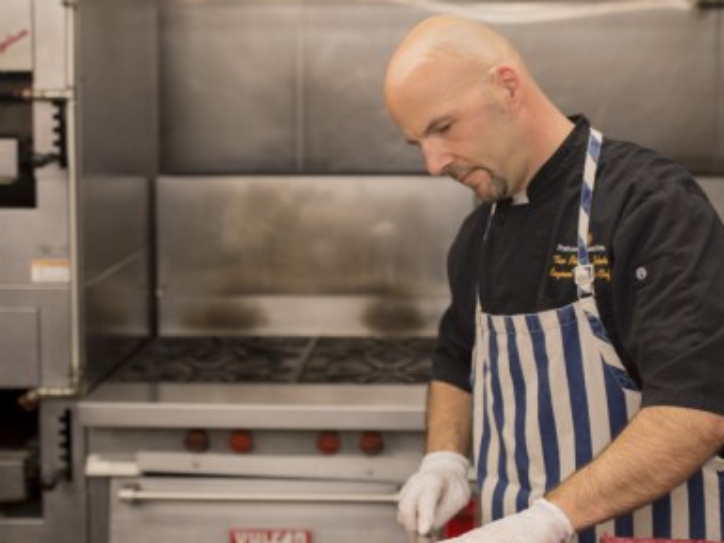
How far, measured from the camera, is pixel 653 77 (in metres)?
3.99

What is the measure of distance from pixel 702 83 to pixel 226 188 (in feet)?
4.62

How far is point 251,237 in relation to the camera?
397 cm

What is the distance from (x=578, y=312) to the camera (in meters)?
2.19

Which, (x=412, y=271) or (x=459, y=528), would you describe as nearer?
(x=459, y=528)

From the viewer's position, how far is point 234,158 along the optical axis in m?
4.11

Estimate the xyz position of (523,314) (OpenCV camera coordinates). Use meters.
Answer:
(0.27, 0.07, 2.27)

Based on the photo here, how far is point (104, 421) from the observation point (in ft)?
10.3

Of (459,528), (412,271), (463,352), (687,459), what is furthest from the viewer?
(412,271)

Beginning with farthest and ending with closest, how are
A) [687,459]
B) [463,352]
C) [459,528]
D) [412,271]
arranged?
[412,271]
[459,528]
[463,352]
[687,459]

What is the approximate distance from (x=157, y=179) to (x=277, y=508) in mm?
1197

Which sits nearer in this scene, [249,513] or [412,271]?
[249,513]

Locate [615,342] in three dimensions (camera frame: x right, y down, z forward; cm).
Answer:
(40, 11, 217)

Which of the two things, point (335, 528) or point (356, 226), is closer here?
point (335, 528)

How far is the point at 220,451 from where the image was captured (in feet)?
10.5

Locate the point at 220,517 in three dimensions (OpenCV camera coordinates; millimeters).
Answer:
(-324, 567, 3178)

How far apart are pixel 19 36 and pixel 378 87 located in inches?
49.3

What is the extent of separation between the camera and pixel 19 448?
3256mm

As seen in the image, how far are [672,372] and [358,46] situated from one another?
2296 millimetres

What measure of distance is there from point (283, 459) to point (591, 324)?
1.17 meters

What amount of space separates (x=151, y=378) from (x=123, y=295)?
325 mm

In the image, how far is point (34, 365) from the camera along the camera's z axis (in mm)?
3199

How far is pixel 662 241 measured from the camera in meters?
2.03
